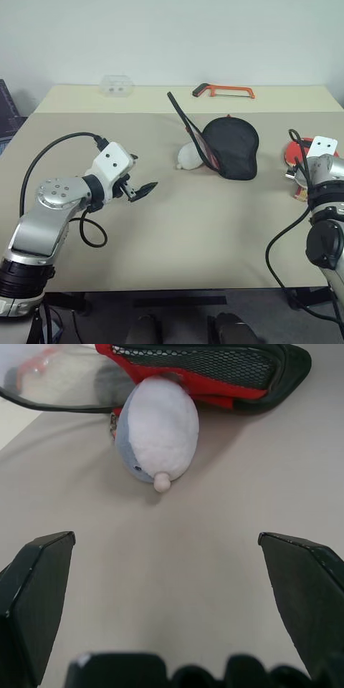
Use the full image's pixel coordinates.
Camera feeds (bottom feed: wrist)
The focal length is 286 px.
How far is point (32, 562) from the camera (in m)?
0.07
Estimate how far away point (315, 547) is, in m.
0.08
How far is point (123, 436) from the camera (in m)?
0.22
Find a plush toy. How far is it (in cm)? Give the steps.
Location: (156, 434)
Edges: (135, 477), (180, 387)
Apparent span = sqrt((180 - 135)^2 + (477 - 387)^2) = 101 px
Real span ≈ 7.7 cm
Depth = focal length * real span / apparent span = 286 * 7.7 / 101 = 21.8 cm
